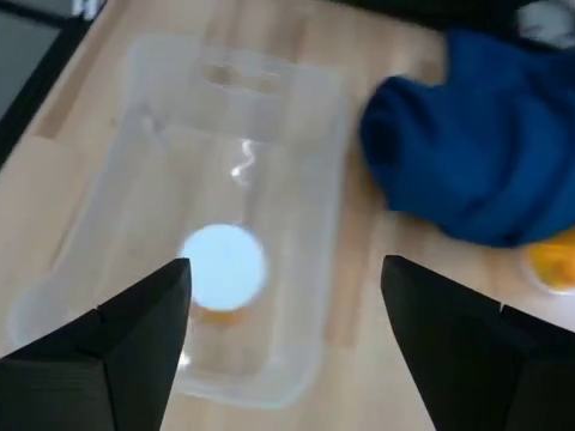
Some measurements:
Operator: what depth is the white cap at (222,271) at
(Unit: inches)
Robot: About 8.0 inches from the camera.
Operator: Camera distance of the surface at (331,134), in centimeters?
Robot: Estimated at 33.3 centimeters.
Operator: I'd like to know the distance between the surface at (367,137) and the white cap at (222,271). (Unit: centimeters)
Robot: Approximately 15.8 centimeters.
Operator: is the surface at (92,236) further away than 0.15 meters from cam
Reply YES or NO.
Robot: YES.
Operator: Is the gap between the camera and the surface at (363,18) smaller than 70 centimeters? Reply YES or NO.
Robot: YES.
